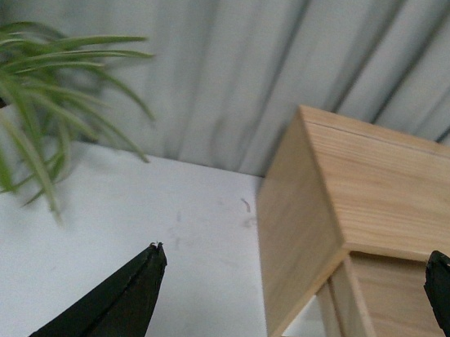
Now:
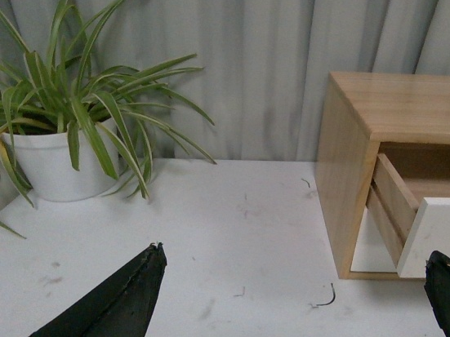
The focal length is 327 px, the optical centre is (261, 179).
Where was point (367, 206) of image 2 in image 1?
[316, 294]
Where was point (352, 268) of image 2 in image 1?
[283, 334]
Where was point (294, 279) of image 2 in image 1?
out of view
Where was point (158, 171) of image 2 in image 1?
[75, 163]
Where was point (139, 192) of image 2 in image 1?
[43, 196]
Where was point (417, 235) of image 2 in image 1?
out of view
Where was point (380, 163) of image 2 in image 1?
[343, 267]
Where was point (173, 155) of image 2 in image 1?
[96, 141]
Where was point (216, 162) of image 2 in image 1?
[147, 160]
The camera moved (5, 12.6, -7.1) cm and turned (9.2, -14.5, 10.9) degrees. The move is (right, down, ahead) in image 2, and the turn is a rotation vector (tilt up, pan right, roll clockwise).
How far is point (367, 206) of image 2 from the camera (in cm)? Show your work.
Match in image 1: (316, 294)
Lens distortion: small
With the camera's turn undone = (316, 294) rotated by (-9.2, 14.5, -10.9) degrees = (446, 348)
Shift in y = 348 - 206 = 142 px
Pixels from centre = 348 - 179 = 169 px
Depth = (focal length * move down - pixels from centre * move ahead) / shift = (327 * 12.6 - 169 * (-7.1)) / 142 = (4120.2 - (-1199.9)) / 142 = 5320.1 / 142 = 37.5 cm
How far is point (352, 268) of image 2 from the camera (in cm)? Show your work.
Match in image 1: (283, 334)
Lens distortion: small
With the camera's turn undone = (283, 334) rotated by (-9.2, 14.5, -10.9) degrees = (416, 401)
Shift in y = 401 - 268 = 133 px
Pixels from centre = 401 - 179 = 222 px
Depth = (focal length * move down - pixels from centre * move ahead) / shift = (327 * 12.6 - 222 * (-7.1)) / 133 = (4120.2 - (-1576.2)) / 133 = 5696.4 / 133 = 42.8 cm
